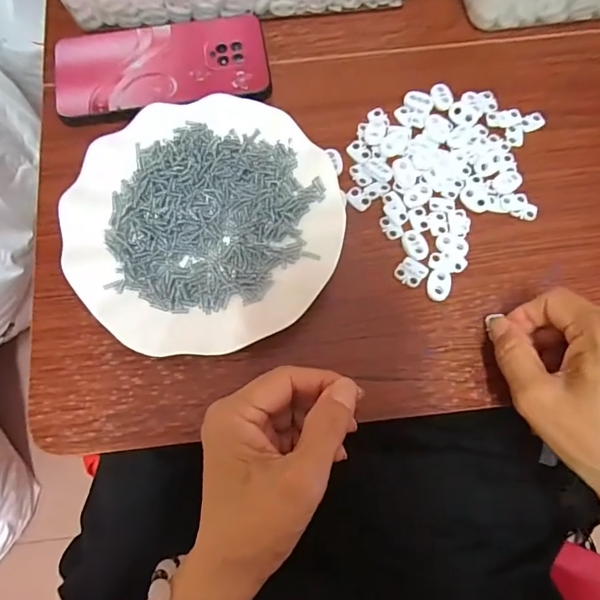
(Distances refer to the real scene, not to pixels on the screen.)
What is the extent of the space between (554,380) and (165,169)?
28.1 centimetres

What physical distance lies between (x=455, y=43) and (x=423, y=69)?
36mm

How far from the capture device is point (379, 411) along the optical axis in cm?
30.5

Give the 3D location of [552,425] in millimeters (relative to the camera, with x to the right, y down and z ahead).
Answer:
(134, 67, 246)

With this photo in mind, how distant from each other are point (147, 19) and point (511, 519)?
495 mm

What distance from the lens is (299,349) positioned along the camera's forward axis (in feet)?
1.00

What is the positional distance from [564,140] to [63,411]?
40.6 cm

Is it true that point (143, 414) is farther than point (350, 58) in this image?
No

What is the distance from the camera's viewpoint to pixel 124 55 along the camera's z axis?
0.37m

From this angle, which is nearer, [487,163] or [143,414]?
[143,414]

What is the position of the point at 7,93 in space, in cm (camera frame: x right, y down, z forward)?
(-37.5, -26.4, 59.2)

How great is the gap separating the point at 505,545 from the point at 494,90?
35.3 cm

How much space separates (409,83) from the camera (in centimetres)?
37.6

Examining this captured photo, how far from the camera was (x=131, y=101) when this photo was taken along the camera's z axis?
1.170 ft

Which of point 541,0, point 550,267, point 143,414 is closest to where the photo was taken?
point 143,414

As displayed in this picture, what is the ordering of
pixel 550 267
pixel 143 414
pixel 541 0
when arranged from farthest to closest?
pixel 541 0 > pixel 550 267 > pixel 143 414

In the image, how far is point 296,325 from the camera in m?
0.31

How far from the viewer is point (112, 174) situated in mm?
325

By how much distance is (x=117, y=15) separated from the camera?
37.7cm

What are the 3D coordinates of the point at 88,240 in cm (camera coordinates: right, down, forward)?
(-14.2, -3.9, 30.8)

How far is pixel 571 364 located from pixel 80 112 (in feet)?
1.21

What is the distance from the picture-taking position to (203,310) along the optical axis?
302 millimetres
